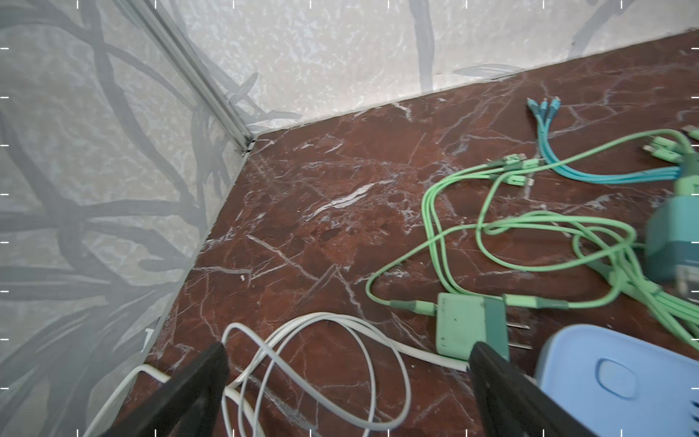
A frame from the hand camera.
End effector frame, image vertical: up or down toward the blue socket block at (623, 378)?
down

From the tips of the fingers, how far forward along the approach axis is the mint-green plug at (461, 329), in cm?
approximately 6.2 centimeters

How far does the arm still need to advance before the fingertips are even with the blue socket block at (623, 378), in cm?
approximately 2.0 centimeters

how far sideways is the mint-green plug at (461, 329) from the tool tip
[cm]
right 8.4 centimeters

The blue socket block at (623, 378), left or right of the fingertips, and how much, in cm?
right 15.4 centimeters

